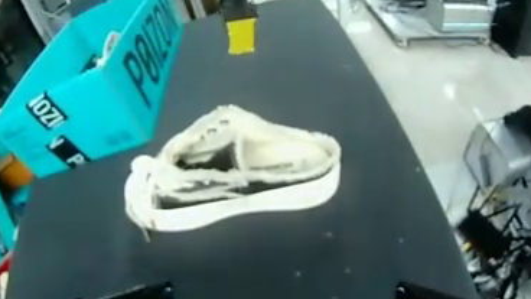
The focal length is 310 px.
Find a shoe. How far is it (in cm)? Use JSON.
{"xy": [227, 187], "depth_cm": 29.0}
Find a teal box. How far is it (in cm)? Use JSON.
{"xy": [87, 101], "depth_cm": 36.2}
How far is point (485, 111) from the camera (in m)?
1.305
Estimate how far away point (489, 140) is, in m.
0.868
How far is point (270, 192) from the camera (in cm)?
32.7
